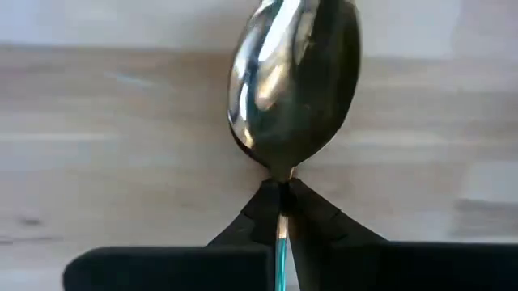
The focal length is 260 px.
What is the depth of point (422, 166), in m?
0.11
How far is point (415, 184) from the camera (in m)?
0.11
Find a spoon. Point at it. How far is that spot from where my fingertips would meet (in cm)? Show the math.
Where the fingertips would meet: pixel (282, 190), depth ≈ 10.9 cm
Spoon: pixel (295, 71), depth ≈ 8.8 cm
Forward = object depth - fingertip depth = 8.8 - 10.9 = -2.1 cm
Right of the fingertips ≈ 0.2 cm
Down from the fingertips ≈ -4.3 cm
Total distance = sqrt(forward^2 + right^2 + down^2) = sqrt((-2.1)^2 + 0.2^2 + (-4.3)^2) = 4.8 cm
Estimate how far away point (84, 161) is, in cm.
9.6
